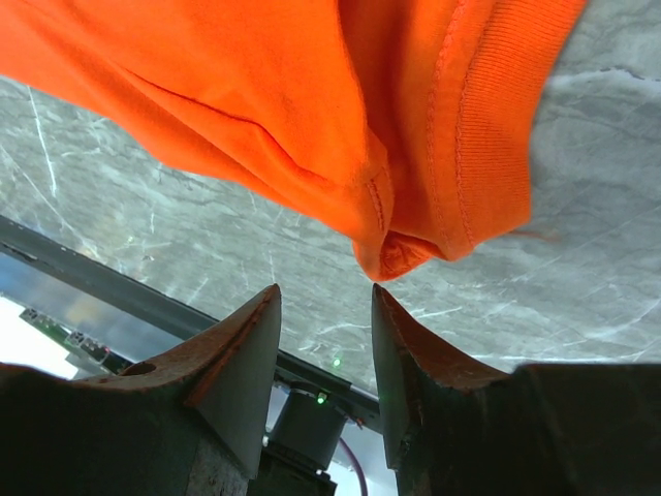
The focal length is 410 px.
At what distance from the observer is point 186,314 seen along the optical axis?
15.87 inches

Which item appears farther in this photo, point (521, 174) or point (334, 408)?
point (334, 408)

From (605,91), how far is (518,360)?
0.16 metres

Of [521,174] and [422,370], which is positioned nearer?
[422,370]

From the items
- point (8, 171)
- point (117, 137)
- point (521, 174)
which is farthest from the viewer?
point (8, 171)

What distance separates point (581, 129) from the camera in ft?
0.36

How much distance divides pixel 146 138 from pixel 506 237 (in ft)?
0.47

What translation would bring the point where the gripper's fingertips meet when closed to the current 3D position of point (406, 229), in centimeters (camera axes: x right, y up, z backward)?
(2.9, 2.4, 0.9)

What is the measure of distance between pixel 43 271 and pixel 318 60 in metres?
0.54

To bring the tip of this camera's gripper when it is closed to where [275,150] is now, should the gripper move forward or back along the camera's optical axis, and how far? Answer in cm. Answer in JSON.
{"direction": "back", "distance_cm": 2.1}

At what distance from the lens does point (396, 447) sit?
0.280ft

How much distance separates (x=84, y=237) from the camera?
352mm

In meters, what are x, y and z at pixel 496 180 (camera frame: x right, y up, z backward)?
(0.047, 0.020, -0.121)

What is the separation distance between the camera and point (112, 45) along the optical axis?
0.13 meters

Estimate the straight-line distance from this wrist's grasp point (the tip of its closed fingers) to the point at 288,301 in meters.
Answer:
0.14

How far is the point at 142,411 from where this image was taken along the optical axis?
4.9 cm

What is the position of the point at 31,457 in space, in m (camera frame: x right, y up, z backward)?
(-0.027, -0.019, -0.036)

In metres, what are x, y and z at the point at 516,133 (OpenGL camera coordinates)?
(0.050, 0.032, -0.114)

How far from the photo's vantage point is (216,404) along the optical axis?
0.07 m

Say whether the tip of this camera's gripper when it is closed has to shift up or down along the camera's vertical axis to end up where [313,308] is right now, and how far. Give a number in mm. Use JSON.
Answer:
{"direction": "down", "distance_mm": 24}

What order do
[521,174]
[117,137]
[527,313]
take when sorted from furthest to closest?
[117,137], [527,313], [521,174]

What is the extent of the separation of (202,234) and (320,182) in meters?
0.15

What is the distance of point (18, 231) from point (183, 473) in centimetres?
47.6

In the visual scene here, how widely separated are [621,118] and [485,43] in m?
0.04

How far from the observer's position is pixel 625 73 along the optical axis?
0.314 feet

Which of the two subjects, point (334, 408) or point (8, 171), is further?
point (334, 408)

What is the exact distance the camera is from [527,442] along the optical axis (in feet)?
0.11
